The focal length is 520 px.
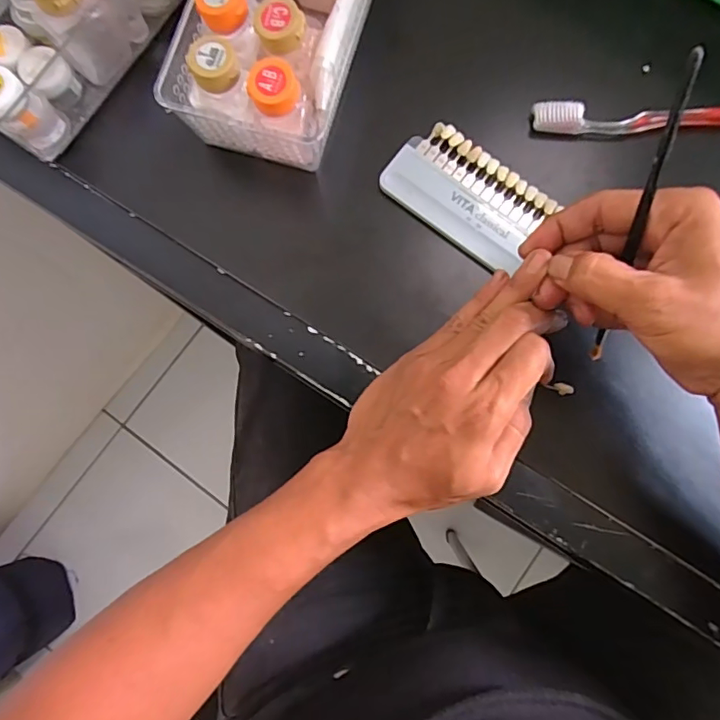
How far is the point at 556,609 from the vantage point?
20.52 inches

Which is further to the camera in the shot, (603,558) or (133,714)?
(603,558)

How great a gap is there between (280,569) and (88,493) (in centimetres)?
88.5

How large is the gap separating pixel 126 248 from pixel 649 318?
0.343 m

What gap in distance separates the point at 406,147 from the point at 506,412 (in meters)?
0.212

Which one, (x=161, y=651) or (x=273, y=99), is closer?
(x=161, y=651)

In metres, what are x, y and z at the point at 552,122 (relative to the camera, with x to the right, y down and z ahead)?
(0.141, -0.174, 0.383)

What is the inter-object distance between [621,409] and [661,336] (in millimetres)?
121

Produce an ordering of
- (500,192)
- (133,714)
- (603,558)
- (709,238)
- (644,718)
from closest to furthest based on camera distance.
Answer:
(709,238) → (133,714) → (603,558) → (500,192) → (644,718)

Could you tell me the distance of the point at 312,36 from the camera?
346 millimetres

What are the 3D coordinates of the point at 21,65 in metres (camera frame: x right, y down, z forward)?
(-0.238, -0.208, 0.368)

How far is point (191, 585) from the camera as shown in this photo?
300 mm

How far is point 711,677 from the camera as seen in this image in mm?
441

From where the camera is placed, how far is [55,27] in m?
0.366

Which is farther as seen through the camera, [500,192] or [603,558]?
[500,192]

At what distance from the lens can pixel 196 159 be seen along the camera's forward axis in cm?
42.3

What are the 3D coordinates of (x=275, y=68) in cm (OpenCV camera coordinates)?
(-5.1, -17.7, 31.7)

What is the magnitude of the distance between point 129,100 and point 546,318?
1.163ft

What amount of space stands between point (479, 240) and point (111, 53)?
0.301 meters

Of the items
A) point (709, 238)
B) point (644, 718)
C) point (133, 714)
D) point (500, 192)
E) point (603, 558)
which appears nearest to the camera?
point (709, 238)

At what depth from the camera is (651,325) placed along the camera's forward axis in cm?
25.8

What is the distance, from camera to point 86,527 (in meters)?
1.034

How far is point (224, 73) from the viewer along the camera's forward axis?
32.4 cm
